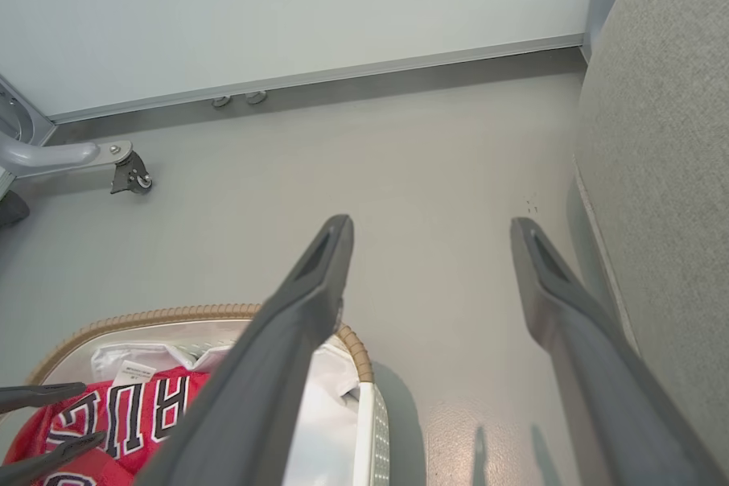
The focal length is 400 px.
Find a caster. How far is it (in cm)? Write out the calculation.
Location: (132, 179)
Opposite edges: (131, 190), (132, 151)
Span in the image = √((132 - 131)² + (190 - 151)²) = 39 px
Real span ≈ 6.2 cm
Distance = focal length × real span / span in the image = 400 × 6.2 / 39 = 63.6 cm
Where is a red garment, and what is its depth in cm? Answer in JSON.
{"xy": [146, 406], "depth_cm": 30.3}
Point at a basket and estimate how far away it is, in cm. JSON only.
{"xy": [196, 327], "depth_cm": 33.6}
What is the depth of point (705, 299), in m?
0.187
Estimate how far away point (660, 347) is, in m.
0.235
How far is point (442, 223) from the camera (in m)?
0.509
